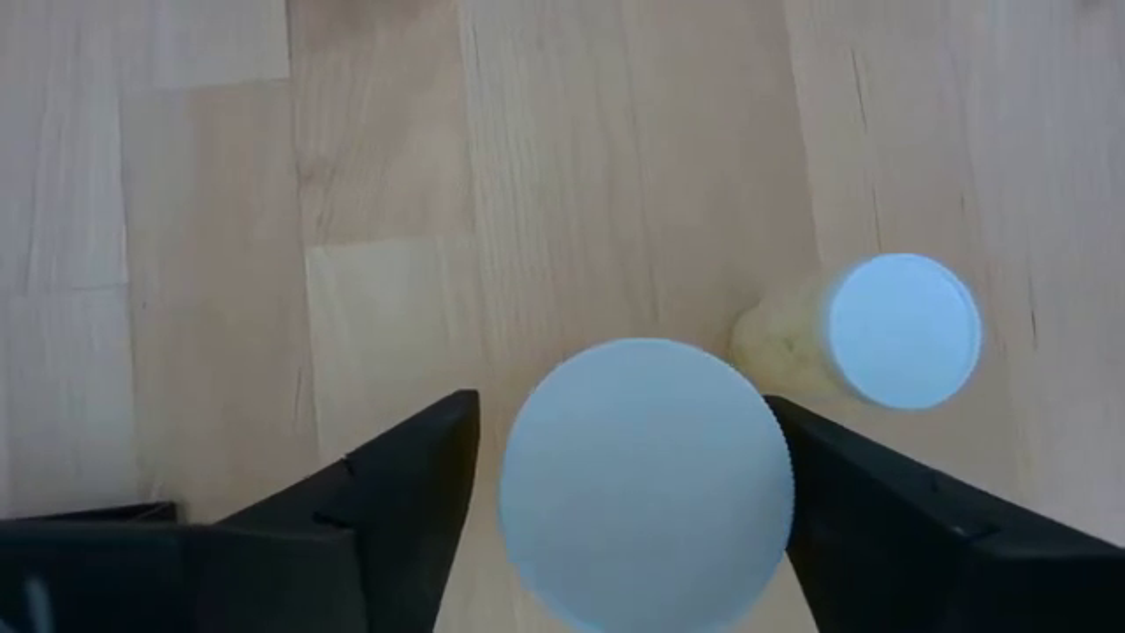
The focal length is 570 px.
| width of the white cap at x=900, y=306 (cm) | 2.6 |
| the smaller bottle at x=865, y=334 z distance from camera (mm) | 93 |
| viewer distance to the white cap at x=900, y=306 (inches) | 3.7 |
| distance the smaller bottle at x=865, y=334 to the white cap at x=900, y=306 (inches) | 0.3 |
